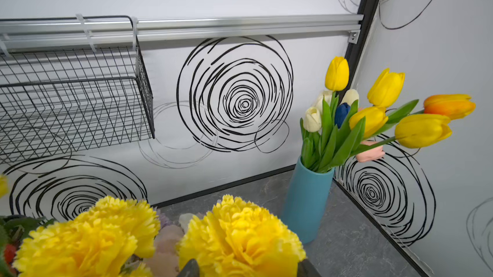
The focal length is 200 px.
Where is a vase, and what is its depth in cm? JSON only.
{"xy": [309, 184], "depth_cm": 38.0}
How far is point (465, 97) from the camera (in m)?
0.226
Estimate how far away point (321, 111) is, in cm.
32.2
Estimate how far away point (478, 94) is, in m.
0.348
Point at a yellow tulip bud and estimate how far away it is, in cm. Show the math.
Pixel: (383, 93)
Opposite edges: (376, 80), (398, 95)
Apparent size = sqrt((398 - 376)^2 + (95 - 80)^2) = 27 px
True size: about 3.3 cm
Depth = focal length * true size / apparent size = 200 * 3.3 / 27 = 24.4 cm
